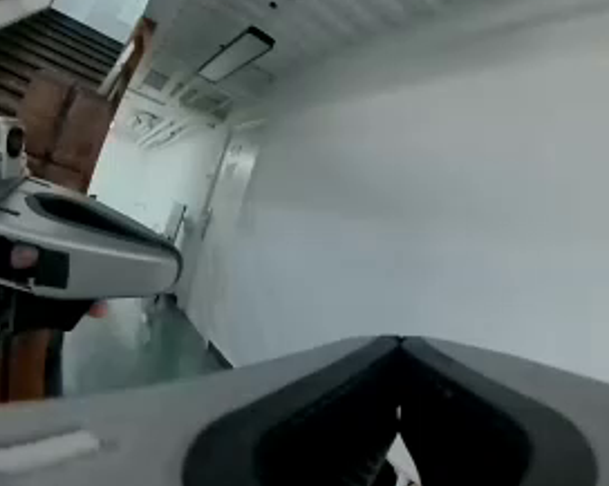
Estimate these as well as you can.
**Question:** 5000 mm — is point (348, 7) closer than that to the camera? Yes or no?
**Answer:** Yes.

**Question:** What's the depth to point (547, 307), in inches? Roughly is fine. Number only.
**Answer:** 37

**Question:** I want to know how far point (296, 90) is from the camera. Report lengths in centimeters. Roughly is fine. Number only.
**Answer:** 287

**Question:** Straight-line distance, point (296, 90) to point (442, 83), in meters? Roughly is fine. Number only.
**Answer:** 1.68

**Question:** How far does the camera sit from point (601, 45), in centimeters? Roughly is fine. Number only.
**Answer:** 81

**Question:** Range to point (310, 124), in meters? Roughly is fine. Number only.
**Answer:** 2.50

